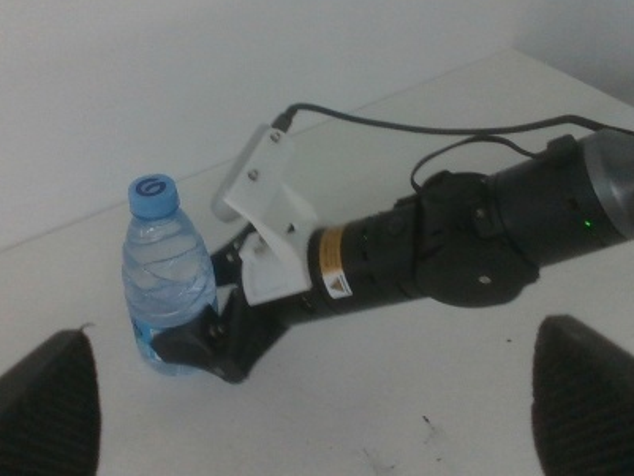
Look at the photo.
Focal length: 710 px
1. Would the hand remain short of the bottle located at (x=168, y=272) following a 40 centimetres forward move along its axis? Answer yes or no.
No.
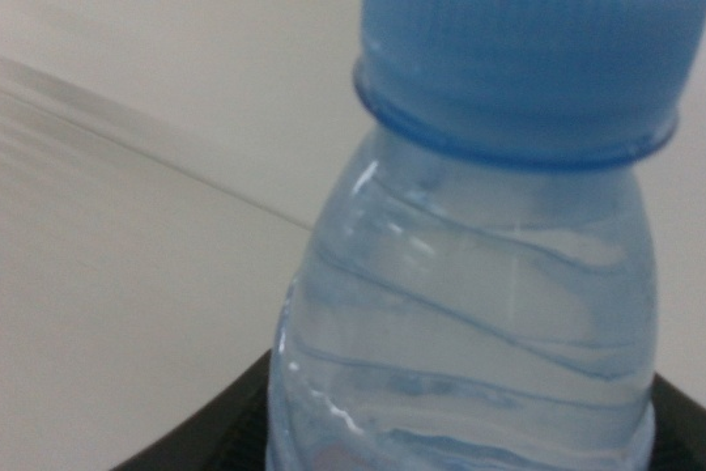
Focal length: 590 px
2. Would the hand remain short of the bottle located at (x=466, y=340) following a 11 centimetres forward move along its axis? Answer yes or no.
Yes.
